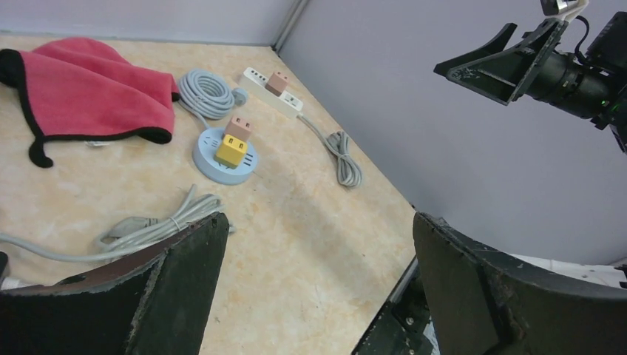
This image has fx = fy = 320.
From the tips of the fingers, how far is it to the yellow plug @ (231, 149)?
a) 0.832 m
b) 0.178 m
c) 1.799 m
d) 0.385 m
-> d
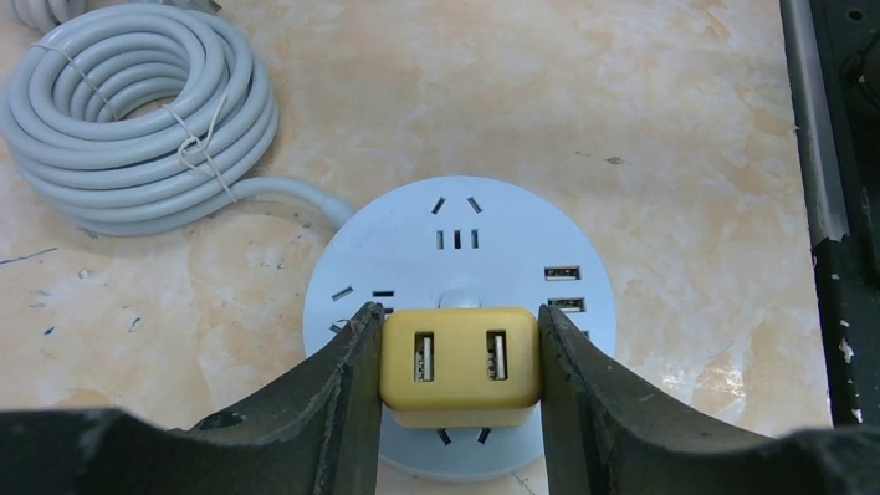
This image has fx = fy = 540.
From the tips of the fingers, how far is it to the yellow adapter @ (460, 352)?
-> 0.019 m
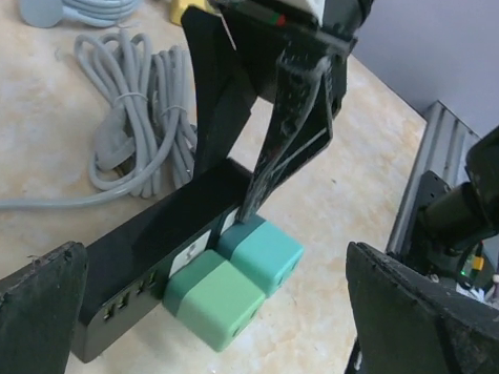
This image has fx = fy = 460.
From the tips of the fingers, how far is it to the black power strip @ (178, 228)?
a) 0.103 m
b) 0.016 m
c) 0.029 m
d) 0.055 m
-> a
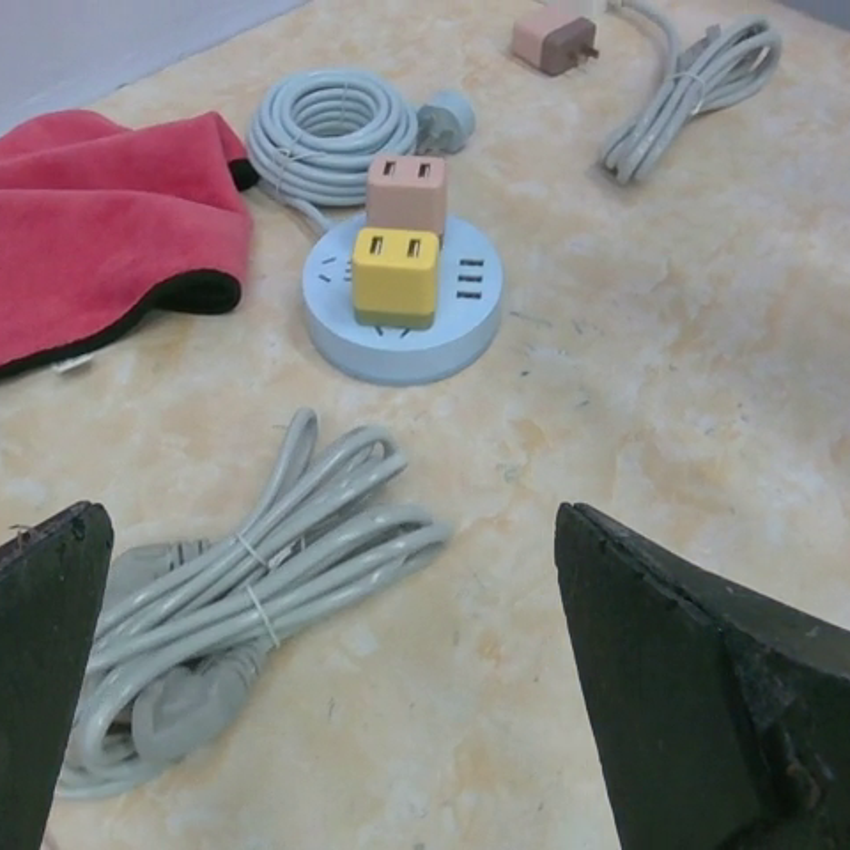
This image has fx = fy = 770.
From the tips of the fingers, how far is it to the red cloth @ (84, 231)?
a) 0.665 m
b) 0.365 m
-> b
